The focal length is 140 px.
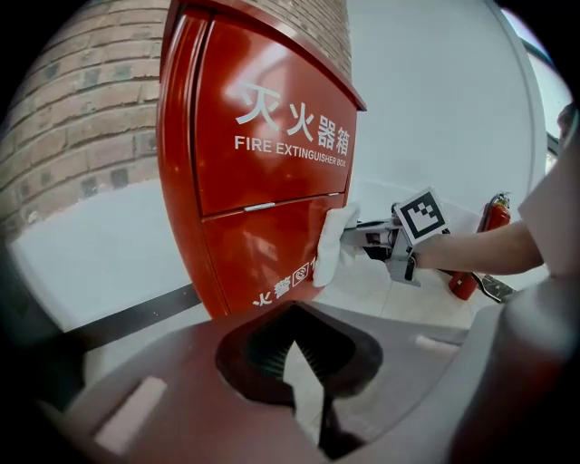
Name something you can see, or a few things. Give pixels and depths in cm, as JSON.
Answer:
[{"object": "box", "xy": [263, 172], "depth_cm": 12.9}, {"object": "cloth", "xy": [330, 245], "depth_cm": 26.4}]

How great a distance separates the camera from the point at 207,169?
0.092 m

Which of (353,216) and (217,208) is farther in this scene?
(353,216)

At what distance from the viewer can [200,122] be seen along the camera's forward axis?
7.3cm

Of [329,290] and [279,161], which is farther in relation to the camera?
[329,290]

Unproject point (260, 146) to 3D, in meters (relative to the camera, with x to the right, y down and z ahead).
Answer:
(-0.030, -0.083, 0.115)

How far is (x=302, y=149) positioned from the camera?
152mm

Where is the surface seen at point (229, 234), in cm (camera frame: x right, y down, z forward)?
(-6.0, 0.0, 12.6)

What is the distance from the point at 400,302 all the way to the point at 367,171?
0.679m

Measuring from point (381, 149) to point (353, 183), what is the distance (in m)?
0.254

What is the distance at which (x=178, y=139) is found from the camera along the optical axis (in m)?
0.068

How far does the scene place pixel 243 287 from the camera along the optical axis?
16.0 cm

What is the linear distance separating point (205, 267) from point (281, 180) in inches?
4.80

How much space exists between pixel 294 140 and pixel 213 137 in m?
0.091

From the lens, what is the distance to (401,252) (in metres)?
0.178

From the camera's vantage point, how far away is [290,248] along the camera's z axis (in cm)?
20.6

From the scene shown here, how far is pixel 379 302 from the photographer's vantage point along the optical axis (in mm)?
384

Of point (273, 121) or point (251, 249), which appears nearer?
point (273, 121)
